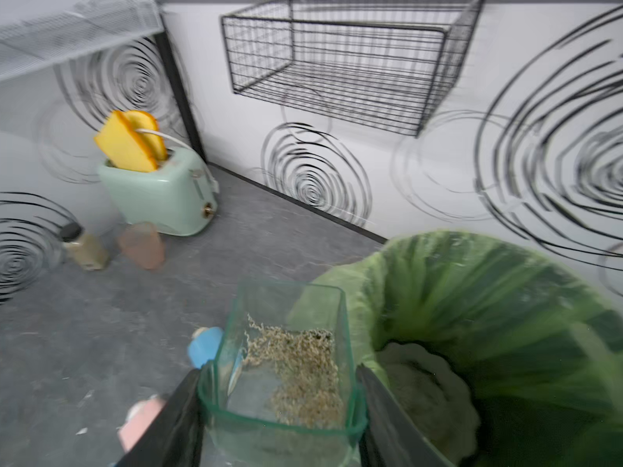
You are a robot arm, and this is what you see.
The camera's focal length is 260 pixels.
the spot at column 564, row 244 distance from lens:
44.9 centimeters
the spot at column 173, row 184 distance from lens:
49.6 centimeters
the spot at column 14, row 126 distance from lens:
45.1 centimeters
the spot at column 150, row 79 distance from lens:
63.9 centimeters
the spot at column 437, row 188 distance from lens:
50.3 centimeters
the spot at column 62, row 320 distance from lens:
45.7 centimeters
